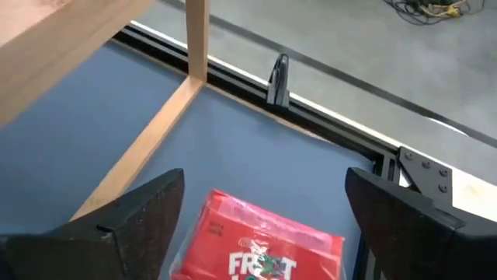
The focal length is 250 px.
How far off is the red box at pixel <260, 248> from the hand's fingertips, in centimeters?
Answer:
3.1 cm away.
